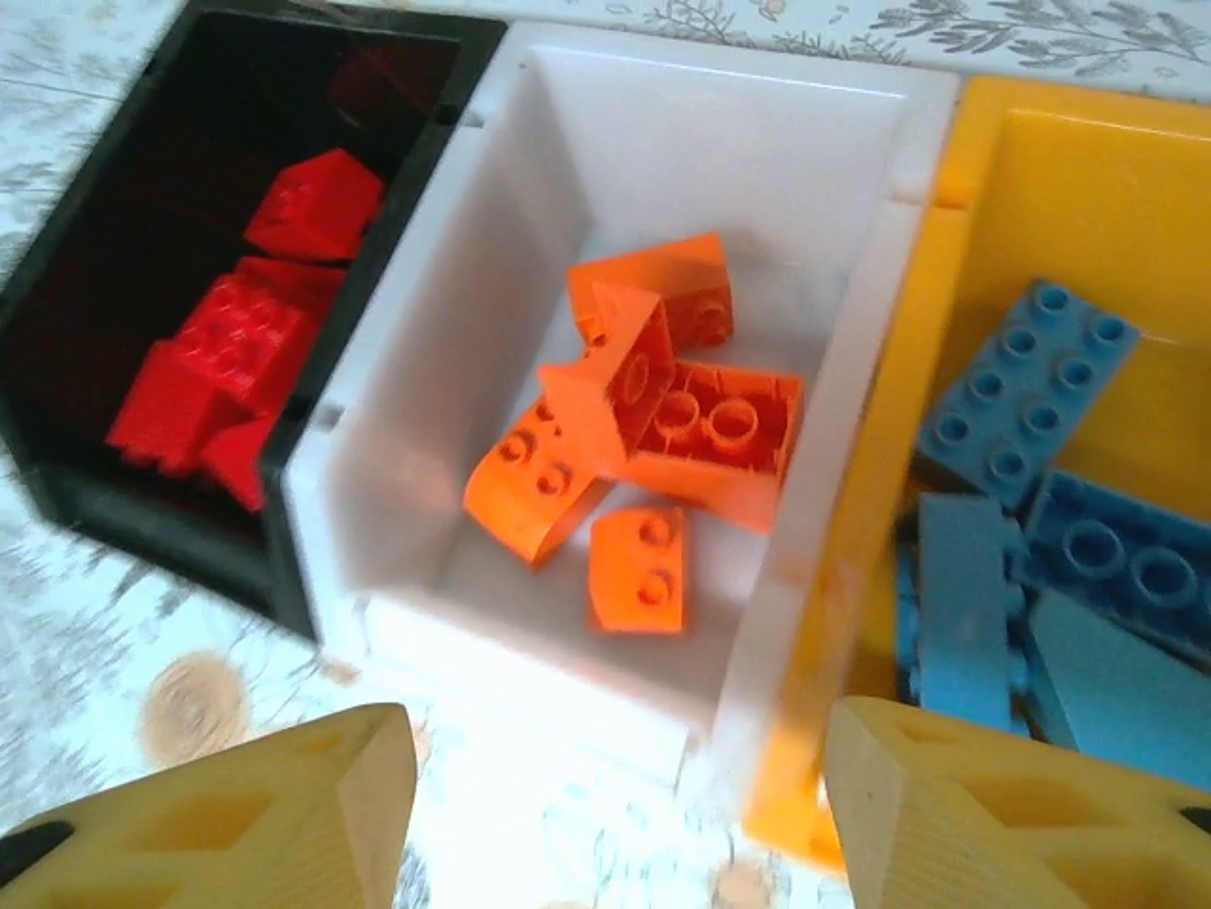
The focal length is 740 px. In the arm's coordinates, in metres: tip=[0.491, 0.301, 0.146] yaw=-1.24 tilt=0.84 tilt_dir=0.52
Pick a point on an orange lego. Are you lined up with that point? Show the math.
Orange lego: pixel (636, 544)
Where the gripper would land, going straight down: (690, 740)
Gap right in the image ≈ -0.013 m
Gap up in the image ≈ 0.049 m
Image right, in the arm's axes = (cos(yaw), sin(yaw)) = (cos(-1.24), sin(-1.24)) = (0.325, -0.946)
Image up, in the arm's axes = (-sin(yaw), cos(yaw)) = (0.946, 0.325)
Move = gap right * image right + gap up * image up = -0.013 * (0.325, -0.946) + 0.049 * (0.946, 0.325) = (0.042, 0.028) m
Goal = tip + move = (0.491, 0.301) + (0.042, 0.028) = (0.533, 0.329) m
Length of the move = sqrt(0.042^2 + 0.028^2) = 0.050 m
Lined up (within 0.02 m)? 0.050 >= 0.02, so no
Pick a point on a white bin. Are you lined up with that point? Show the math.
White bin: pixel (602, 142)
Where the gripper would land, going straight down: (690, 740)
Gap right in the image ≈ -0.015 m
Gap up in the image ≈ 0.163 m
Image right, in the arm's axes = (cos(yaw), sin(yaw)) = (cos(-1.24), sin(-1.24)) = (0.325, -0.946)
Image up, in the arm's axes = (-sin(yaw), cos(yaw)) = (0.946, 0.325)
Move = gap right * image right + gap up * image up = -0.015 * (0.325, -0.946) + 0.163 * (0.946, 0.325) = (0.149, 0.067) m
Goal = tip + move = (0.491, 0.301) + (0.149, 0.067) = (0.640, 0.368) m
Length of the move = sqrt(0.149^2 + 0.067^2) = 0.163 m
Lined up (within 0.02 m)? 0.163 >= 0.02, so no
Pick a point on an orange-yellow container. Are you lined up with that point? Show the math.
Orange-yellow container: pixel (1079, 188)
Where the gripper would land, going straight down: (690, 740)
Gap right in the image ≈ 0.099 m
Gap up in the image ≈ 0.117 m
Image right, in the arm's axes = (cos(yaw), sin(yaw)) = (cos(-1.24), sin(-1.24)) = (0.325, -0.946)
Image up, in the arm's axes = (-sin(yaw), cos(yaw)) = (0.946, 0.325)
Move = gap right * image right + gap up * image up = 0.099 * (0.325, -0.946) + 0.117 * (0.946, 0.325) = (0.143, -0.056) m
Goal = tip + move = (0.491, 0.301) + (0.143, -0.056) = (0.634, 0.245) m
Length of the move = sqrt(0.143^2 + (-0.056)^2) = 0.154 m
Lined up (within 0.02 m)? 0.154 >= 0.02, so no
